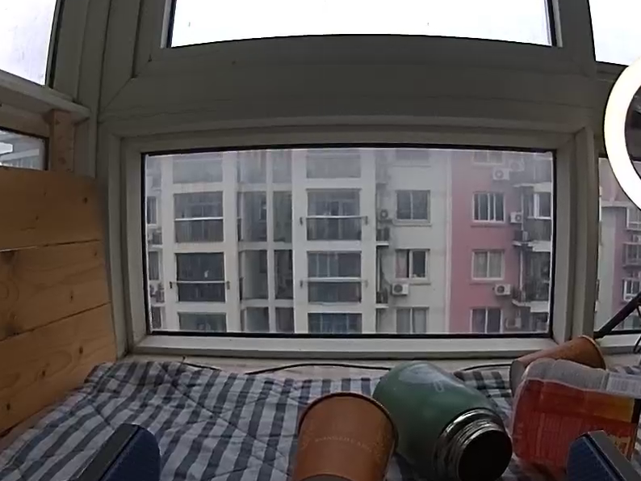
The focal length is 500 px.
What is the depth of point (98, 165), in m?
0.66
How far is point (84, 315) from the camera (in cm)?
59.2
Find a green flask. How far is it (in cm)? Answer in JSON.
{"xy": [453, 436], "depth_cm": 32.6}
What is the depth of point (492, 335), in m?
0.76
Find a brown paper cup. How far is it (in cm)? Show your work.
Position in the image: (345, 432)
Endpoints: (294, 458), (385, 472)
Span in the image = sqrt((385 - 294)**2 + (472 - 458)**2) = 92 px
Actual span ~ 5.6 cm
Distance from the camera = focal length * actual span / span in the image = 500 * 5.6 / 92 = 30.4 cm
